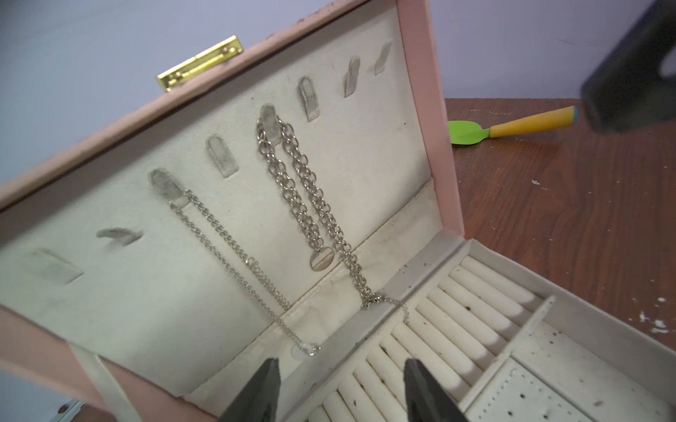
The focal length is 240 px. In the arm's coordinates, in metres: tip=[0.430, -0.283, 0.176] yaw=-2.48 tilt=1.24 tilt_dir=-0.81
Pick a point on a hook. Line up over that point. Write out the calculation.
Hook: pixel (268, 120)
Going straight down, the gripper lands at: (390, 411)
Offset right in the picture ≈ -0.027 m
Offset up in the picture ≈ 0.107 m
Picture right, in the arm's axes = (cos(yaw), sin(yaw)) = (cos(-2.48), sin(-2.48)) = (-0.789, -0.614)
Picture up, in the arm's axes = (-sin(yaw), cos(yaw)) = (0.614, -0.789)
Move = offset right · picture right + offset up · picture up = -0.027 · (-0.789, -0.614) + 0.107 · (0.614, -0.789) = (0.087, -0.068) m
Goal = tip + move = (0.430, -0.283) + (0.087, -0.068) = (0.517, -0.351) m
Length of the move = √(0.087² + (-0.068)²) = 0.110 m
Lined up already (within 0.02 m)? 0.110 ≥ 0.02, so no
